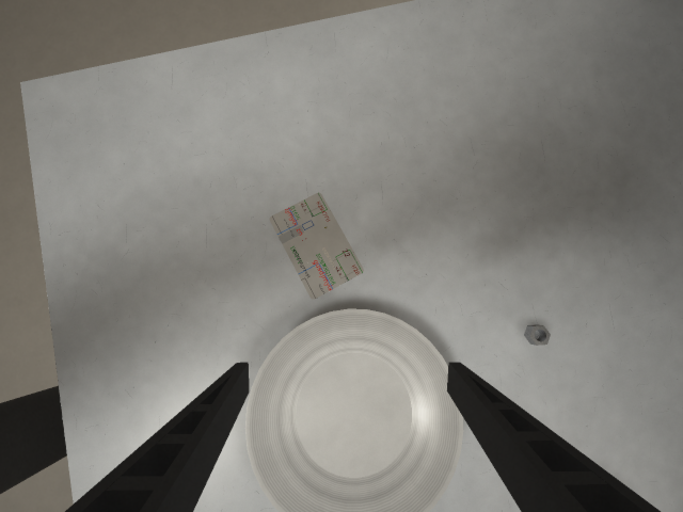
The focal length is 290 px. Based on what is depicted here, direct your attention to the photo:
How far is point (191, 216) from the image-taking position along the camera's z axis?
0.267 m

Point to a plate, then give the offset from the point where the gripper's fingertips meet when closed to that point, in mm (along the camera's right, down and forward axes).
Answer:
(353,417), offset (7, 82, 117)

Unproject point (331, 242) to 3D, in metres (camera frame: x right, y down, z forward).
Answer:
(-0.009, -0.012, 0.266)

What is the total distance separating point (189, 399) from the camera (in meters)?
0.242

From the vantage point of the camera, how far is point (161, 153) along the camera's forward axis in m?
0.275

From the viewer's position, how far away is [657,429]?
0.250 meters

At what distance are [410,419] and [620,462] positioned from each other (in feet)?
0.595

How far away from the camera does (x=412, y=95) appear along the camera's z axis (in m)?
0.294

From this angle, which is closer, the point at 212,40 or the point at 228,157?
the point at 228,157

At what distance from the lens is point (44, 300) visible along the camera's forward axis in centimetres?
87.8

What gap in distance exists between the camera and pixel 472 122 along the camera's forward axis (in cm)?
29.1

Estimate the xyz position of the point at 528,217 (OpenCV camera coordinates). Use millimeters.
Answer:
(178, -37, 277)

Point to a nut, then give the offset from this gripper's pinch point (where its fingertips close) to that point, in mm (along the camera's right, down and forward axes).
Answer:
[542, 335], offset (173, 19, 132)

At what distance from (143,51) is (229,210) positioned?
3.850 feet

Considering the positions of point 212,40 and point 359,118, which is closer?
point 359,118

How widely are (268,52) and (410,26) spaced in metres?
0.151

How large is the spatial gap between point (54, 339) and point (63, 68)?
1.263 metres

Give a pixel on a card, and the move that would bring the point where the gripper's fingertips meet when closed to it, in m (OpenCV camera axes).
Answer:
[316, 245], offset (-0.026, -0.060, 0.142)

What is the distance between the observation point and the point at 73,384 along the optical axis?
241 millimetres

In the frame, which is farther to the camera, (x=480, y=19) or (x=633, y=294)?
(x=480, y=19)
